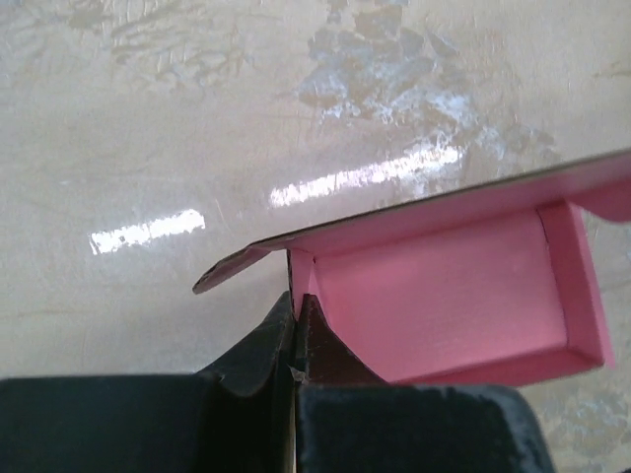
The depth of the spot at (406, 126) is 221 mm.
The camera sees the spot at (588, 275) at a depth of 203 mm.
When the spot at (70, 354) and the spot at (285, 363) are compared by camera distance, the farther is the spot at (70, 354).
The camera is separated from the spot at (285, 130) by 215 mm.
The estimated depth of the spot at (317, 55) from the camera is 217 mm.
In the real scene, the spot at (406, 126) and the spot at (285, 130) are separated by 70 mm, point to point.
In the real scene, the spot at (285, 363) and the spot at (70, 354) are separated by 173 mm, point to point.
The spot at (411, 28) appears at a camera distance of 223 mm.
